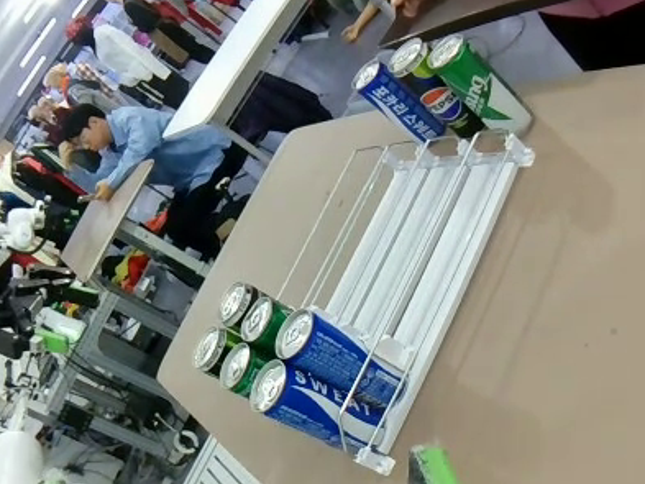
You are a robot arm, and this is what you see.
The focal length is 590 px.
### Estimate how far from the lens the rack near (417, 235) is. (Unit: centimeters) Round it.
The rack near (417, 235) sits about 72 cm away.

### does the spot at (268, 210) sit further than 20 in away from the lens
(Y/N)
Y

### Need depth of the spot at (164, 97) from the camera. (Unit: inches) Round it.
It's about 180 in away.

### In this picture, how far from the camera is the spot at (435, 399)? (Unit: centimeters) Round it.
Roughly 56 cm.

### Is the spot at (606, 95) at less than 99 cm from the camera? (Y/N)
Y

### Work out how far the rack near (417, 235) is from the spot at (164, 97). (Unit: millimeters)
Roughly 4248 mm in a straight line.

